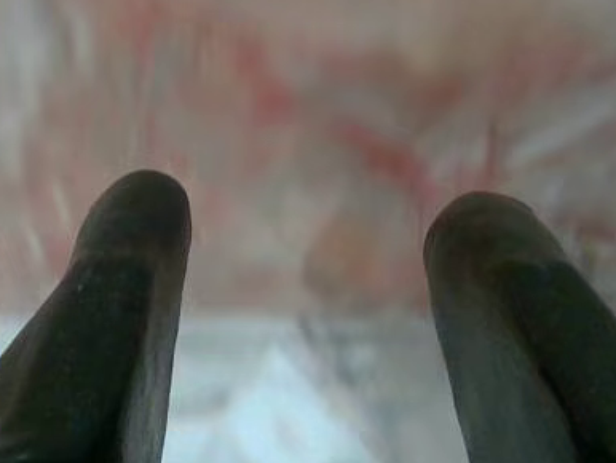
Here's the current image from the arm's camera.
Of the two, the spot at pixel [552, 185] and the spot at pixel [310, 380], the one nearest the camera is the spot at pixel [552, 185].
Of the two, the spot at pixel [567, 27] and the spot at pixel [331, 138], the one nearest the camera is the spot at pixel [567, 27].
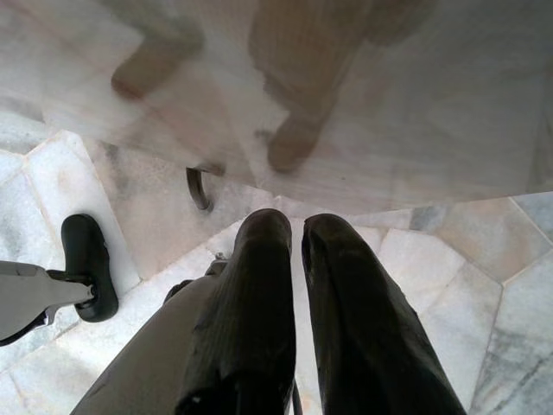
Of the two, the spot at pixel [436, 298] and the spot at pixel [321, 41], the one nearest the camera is the spot at pixel [321, 41].
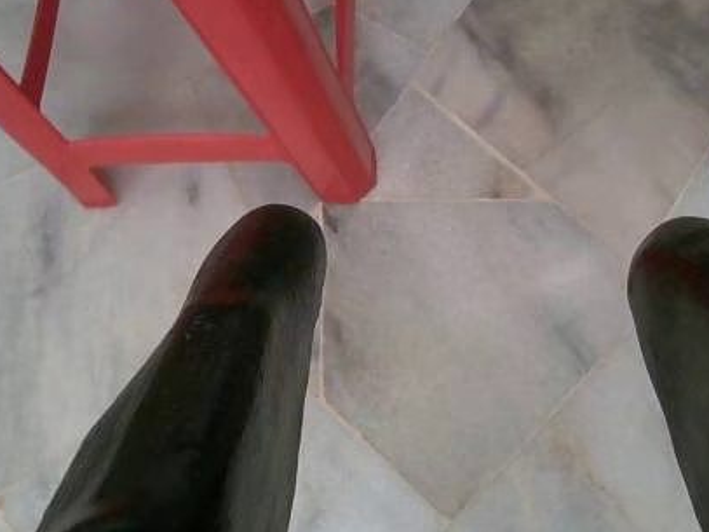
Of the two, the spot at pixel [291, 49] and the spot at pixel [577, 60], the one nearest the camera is the spot at pixel [291, 49].
